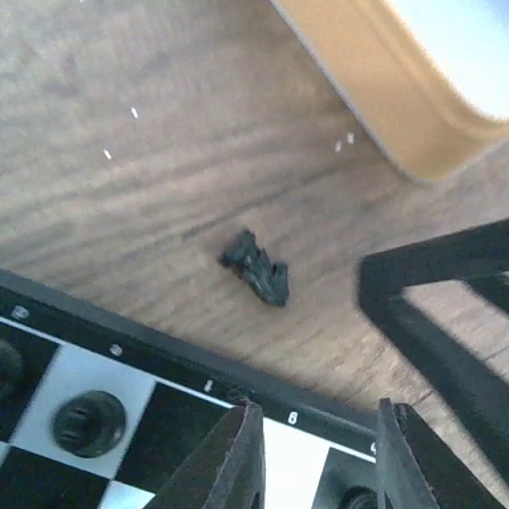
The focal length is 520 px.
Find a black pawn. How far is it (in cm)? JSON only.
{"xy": [88, 428], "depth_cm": 15.4}
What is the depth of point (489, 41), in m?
0.286
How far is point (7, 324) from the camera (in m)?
0.163
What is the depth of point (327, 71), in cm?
24.7
